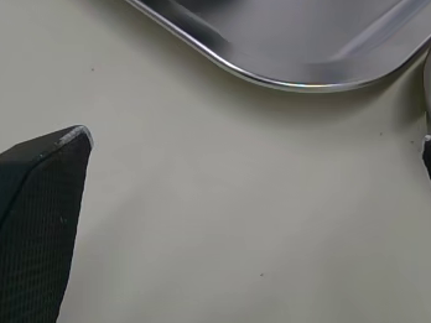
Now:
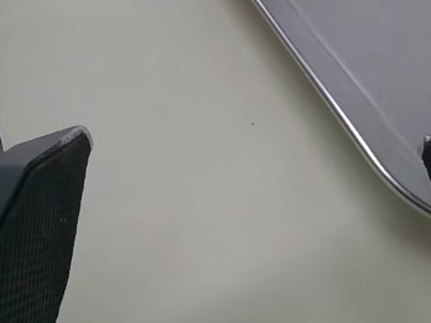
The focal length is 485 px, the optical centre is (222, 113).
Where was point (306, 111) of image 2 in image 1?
[143, 47]
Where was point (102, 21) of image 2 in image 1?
out of view
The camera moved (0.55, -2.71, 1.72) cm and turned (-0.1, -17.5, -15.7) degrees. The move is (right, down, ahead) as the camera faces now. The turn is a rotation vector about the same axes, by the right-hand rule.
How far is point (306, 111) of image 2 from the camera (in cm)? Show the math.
Match in image 1: (143, 47)
Lens distortion: small
Without the rotation = (143, 47) rotated by (0.1, 17.5, 15.7) degrees = (312, 47)
Disparity in y = 47 - 111 = -64 px
Pixels from centre = 47 - 113 = -66 px
Depth = (focal length * move down - pixels from centre * move ahead) / disparity = (485 * (-2.71) - (-66) * 1.72) / (-64) = (-1314.35 - (-113.52)) / (-64) = -1200.83 / (-64) = 18.8 cm
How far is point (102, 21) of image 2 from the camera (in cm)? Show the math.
Match in image 1: out of view, so can't triangulate
Depth: about 23.7 cm
